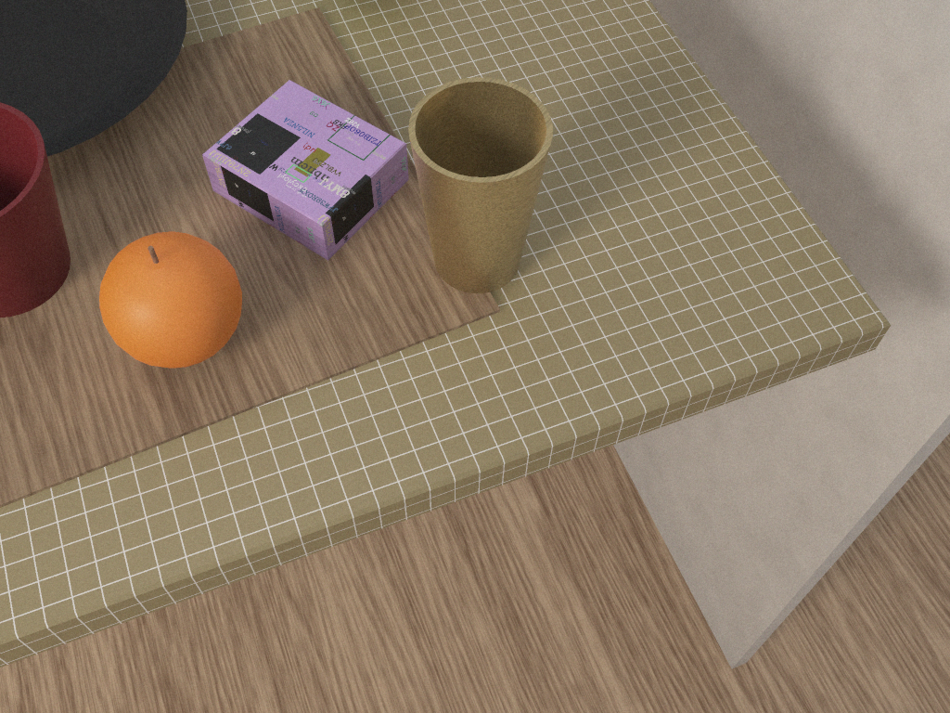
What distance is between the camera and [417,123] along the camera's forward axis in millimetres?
464

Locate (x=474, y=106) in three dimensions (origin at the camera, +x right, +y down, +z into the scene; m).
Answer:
(0.000, -0.121, 0.487)

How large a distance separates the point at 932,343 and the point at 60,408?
0.534m

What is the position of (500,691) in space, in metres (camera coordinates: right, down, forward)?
(0.030, 0.393, 1.187)

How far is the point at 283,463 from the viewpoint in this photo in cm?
47.8

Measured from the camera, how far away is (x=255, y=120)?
1.812ft

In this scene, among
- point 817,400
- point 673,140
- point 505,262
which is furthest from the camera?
point 817,400

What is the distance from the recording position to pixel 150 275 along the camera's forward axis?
459 millimetres

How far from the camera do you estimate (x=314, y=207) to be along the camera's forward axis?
1.706 ft

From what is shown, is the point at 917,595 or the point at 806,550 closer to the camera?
the point at 806,550

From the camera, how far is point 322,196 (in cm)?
52.4

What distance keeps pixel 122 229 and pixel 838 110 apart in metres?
0.467

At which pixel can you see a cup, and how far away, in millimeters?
(479, 146), 506 millimeters

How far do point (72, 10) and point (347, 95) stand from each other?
19.0 centimetres

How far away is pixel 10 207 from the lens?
454 mm

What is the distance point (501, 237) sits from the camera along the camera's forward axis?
0.485 meters

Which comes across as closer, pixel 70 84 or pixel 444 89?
pixel 444 89

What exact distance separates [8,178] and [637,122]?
13.81 inches
